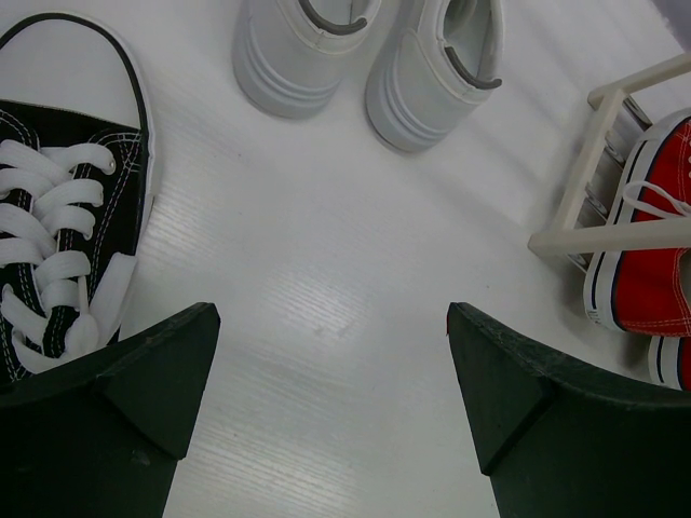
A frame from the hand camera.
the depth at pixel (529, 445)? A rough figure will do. ~3 inches.
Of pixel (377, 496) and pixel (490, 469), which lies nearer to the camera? Pixel (490, 469).
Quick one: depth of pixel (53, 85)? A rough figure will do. ~8 inches.
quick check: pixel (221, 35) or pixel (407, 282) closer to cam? Pixel (221, 35).
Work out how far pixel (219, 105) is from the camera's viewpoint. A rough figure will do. ~10 inches.
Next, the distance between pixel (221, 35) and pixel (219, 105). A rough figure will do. ~2 inches.
